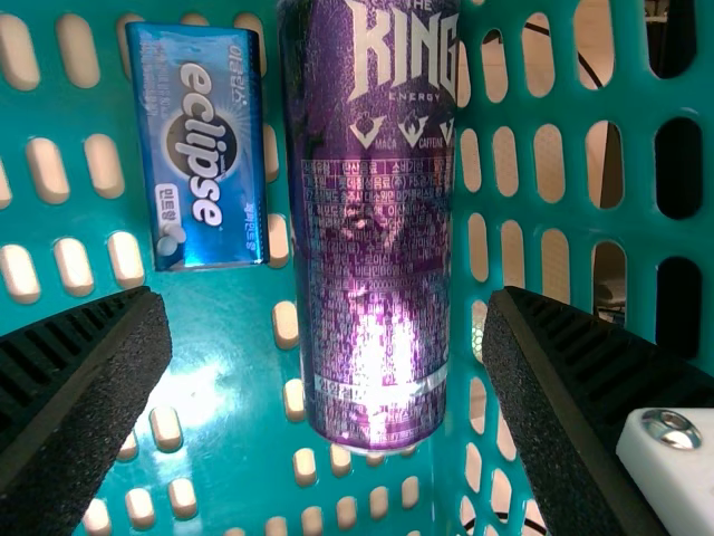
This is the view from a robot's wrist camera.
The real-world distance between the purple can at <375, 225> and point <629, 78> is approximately 7.4cm.
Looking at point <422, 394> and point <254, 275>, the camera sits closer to point <422, 394>.
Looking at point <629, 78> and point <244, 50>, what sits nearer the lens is point <629, 78>.
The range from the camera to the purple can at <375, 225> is 13.1cm.
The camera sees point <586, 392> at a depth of 7.7cm.
